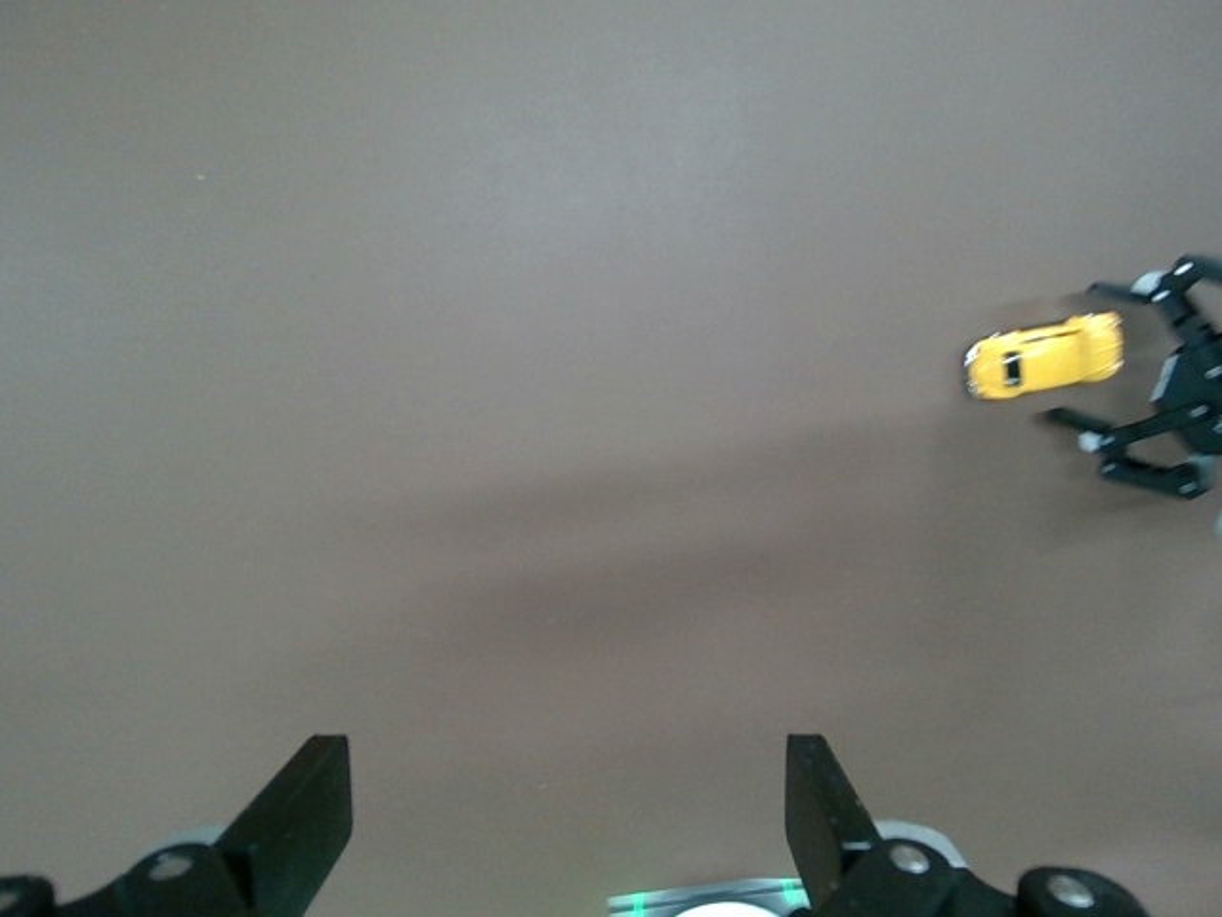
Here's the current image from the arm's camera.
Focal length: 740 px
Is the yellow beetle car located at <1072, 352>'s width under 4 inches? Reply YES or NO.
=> YES
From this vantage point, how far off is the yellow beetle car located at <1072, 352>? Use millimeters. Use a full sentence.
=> Seen from the camera, the yellow beetle car located at <1072, 352> lies at a depth of 517 millimeters.
